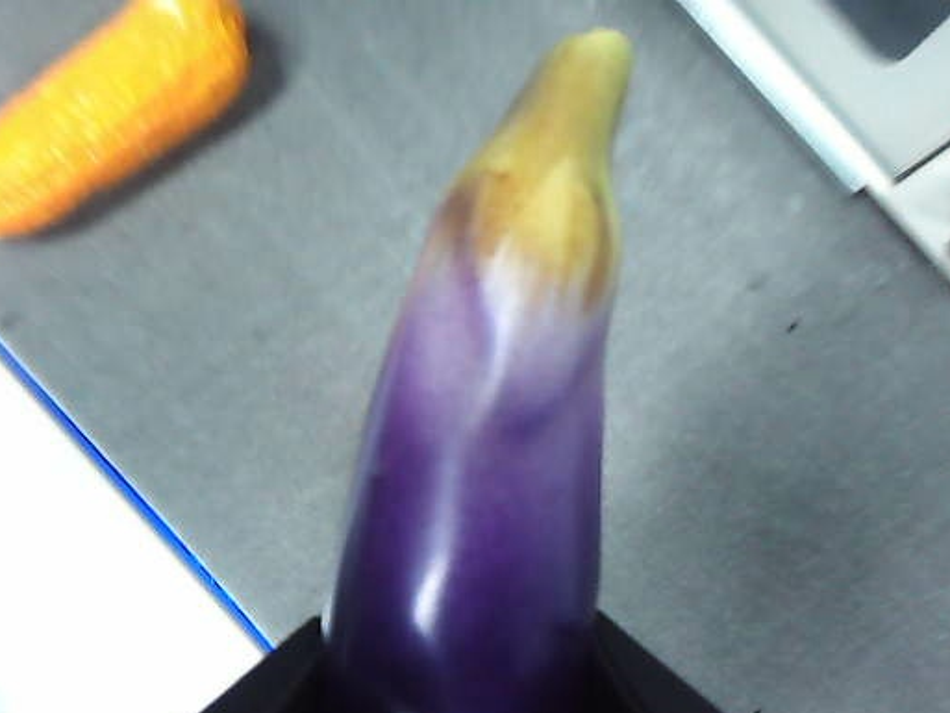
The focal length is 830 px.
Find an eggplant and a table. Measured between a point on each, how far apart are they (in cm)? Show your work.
Eggplant: pixel (482, 558), depth ≈ 8.5 cm
Table: pixel (732, 465), depth ≈ 35.7 cm
Offset in the image plane ≈ 11.7 cm
Depth offset = 35.7 - 8.5 = 27.2 cm
Straight-line distance = √(offset in the image plane² + depth offset²) = √(11.7² + 27.2²) = 29.6 cm
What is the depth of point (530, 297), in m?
0.088
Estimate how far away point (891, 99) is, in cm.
30.8
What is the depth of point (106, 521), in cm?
34.0
